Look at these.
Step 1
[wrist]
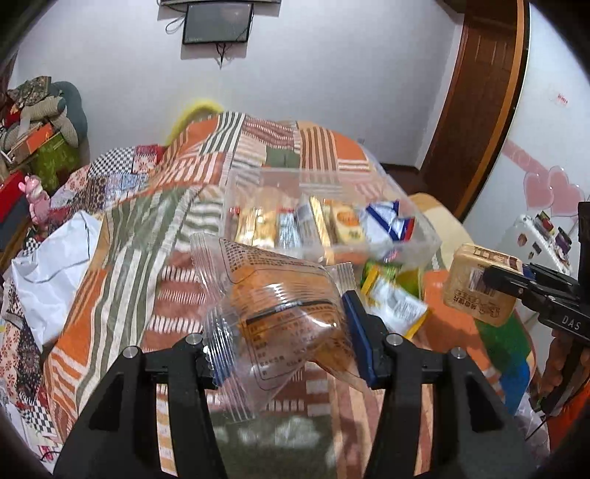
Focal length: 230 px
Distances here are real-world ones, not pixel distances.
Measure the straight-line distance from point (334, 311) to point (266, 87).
158.1 centimeters
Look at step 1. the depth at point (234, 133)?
57.5 centimeters from the camera.
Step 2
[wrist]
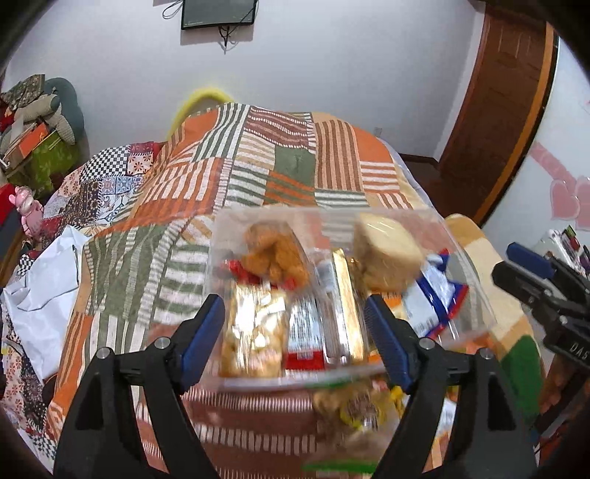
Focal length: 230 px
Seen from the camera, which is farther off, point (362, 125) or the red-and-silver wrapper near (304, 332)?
Point (362, 125) is the more distant one.
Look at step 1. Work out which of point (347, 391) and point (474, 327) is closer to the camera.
The nearer one is point (347, 391).
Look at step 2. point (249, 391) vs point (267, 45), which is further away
Point (267, 45) is deeper.
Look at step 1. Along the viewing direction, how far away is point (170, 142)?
About 128.0 centimeters.
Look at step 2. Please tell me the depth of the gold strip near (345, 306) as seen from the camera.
Its depth is about 18.7 centimeters.
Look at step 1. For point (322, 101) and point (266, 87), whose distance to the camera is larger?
Point (322, 101) is further away.
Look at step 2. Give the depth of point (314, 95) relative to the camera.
Looks like 129.0 centimeters.
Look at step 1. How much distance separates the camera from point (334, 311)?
The camera is 9.1 centimeters from point (334, 311).
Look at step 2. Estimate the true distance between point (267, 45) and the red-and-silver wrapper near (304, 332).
They're about 143.5 centimeters apart.
